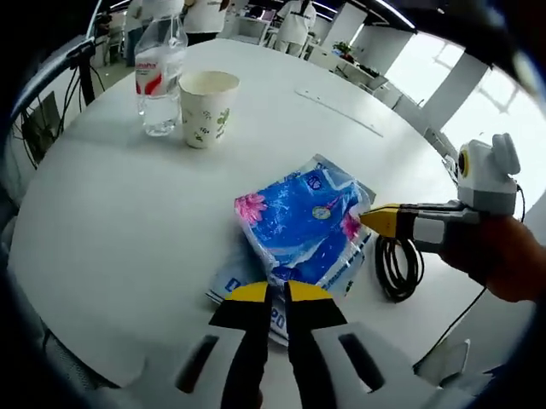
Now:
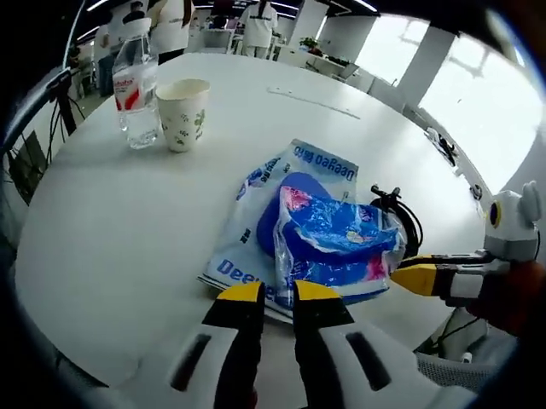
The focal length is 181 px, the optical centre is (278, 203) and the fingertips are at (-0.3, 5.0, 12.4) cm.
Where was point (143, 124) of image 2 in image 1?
[162, 112]
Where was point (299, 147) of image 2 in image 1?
[321, 164]
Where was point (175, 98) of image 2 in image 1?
[198, 93]
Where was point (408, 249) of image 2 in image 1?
[406, 286]
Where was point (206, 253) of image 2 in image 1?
[213, 264]
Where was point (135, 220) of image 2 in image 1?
[143, 215]
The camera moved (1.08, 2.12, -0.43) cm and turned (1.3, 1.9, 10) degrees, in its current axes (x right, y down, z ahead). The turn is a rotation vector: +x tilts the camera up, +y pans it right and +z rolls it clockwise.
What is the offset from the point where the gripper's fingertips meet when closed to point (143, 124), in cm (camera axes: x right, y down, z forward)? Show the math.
In image 1: (162, 112)
Lens distortion: too large to triangulate
Depth: about 16.0 cm
Right of the camera: about -16.6 cm
Down from the camera: about -9.7 cm
From the fingertips = (right, down, depth) - fingertips = (-16.6, -9.7, 16.0) - (-0.3, 5.0, 12.4) = (-16.3, -14.7, 3.6) cm
Between the fingers? no
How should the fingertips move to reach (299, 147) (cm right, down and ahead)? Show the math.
In image 1: (321, 164)
Lens distortion: small
Corrected for the turn = (321, 164) rotated by (-1.3, -1.9, -10) degrees = (308, 162)
Parallax in y = 162 - 147 = 15 px
Pixels from centre = 162 - 203 = -41 px
Depth = (focal length * move down - pixels from centre * move ahead) / parallax = (181 * 2.12 - (-41) * (-0.43)) / 15 = (383.72 - 17.63) / 15 = 366.09 / 15 = 24.4 cm
Right of the camera: about 3.0 cm
Down from the camera: about -7.8 cm
From the fingertips = (right, down, depth) - fingertips = (3.0, -7.8, 24.4) - (-0.3, 5.0, 12.4) = (3.3, -12.8, 12.0) cm
Between the fingers? no
